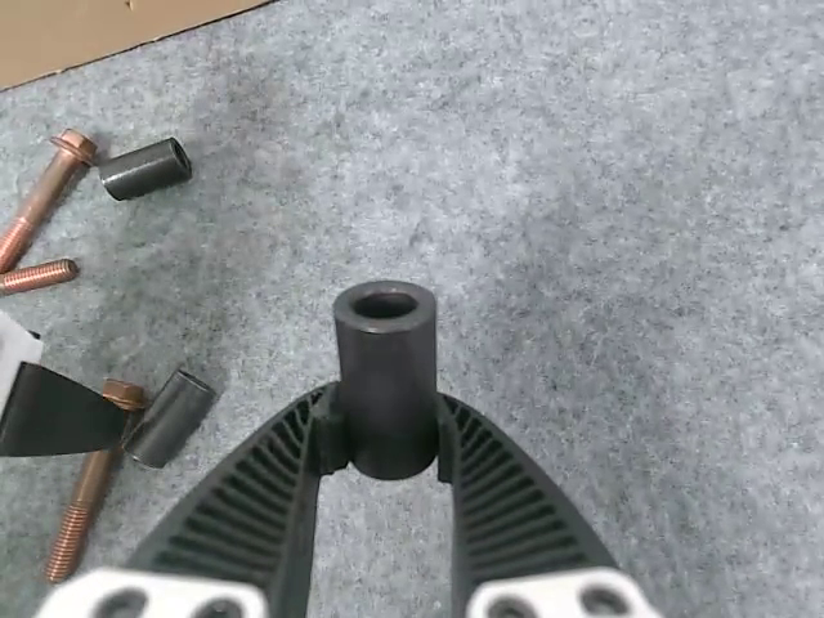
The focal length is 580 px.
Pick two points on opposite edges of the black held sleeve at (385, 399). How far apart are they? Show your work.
Physical span ≈ 4.1 cm
Opposite edges: (384, 280), (387, 479)
Span in the image = √((387 - 384)² + (479 - 280)²) = 199 px
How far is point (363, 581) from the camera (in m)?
0.207
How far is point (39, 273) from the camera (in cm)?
24.9
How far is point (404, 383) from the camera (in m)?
0.110
